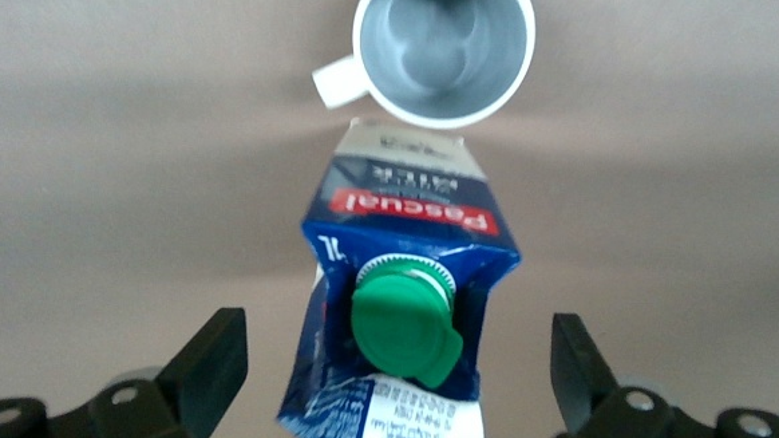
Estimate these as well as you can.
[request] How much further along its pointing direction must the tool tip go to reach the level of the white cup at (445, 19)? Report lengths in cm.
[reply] approx. 17.2 cm
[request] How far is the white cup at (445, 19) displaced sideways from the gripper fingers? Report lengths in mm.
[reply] 18 mm to the right
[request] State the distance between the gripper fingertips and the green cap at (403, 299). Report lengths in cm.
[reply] approx. 2.0 cm
